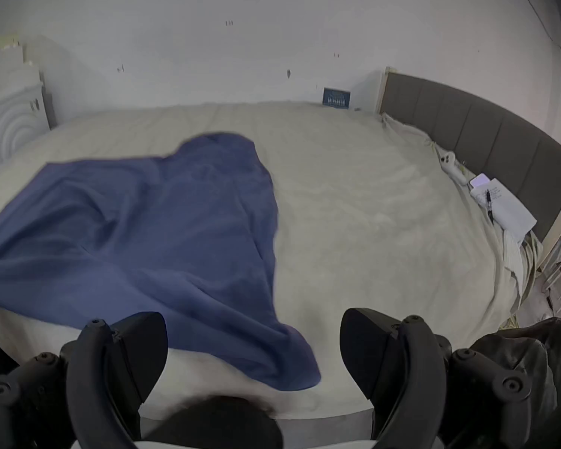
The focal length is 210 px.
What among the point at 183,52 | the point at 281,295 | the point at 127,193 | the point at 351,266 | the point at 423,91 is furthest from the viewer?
the point at 183,52

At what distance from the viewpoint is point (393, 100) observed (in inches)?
37.80

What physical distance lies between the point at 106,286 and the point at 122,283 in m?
0.019

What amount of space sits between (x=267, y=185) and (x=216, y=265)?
0.179 metres

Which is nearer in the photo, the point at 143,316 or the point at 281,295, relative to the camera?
the point at 143,316

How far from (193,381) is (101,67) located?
152.5cm

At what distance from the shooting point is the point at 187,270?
0.204m

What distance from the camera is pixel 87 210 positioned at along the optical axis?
242 millimetres

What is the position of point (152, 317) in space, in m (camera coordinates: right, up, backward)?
(-0.062, -0.047, -0.085)

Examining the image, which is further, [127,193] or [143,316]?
[127,193]

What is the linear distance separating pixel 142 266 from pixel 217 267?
0.283ft

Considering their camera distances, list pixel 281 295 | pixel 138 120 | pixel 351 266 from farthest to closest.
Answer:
1. pixel 138 120
2. pixel 351 266
3. pixel 281 295

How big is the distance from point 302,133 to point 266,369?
60.1cm

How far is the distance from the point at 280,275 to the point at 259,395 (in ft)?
0.420

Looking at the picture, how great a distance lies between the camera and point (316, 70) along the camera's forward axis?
100.5 cm

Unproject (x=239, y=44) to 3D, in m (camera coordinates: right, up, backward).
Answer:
(-0.188, 0.954, -0.847)

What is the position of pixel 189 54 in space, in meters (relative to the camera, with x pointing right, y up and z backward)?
(-0.461, 0.911, -0.824)

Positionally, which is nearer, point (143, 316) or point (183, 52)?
point (143, 316)

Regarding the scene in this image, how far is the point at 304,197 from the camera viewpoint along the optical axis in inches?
13.95

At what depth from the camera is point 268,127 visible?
621 millimetres

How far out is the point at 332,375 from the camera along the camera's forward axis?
15.8 centimetres

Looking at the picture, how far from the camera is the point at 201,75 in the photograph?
91.7 centimetres

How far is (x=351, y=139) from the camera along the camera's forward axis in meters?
0.621
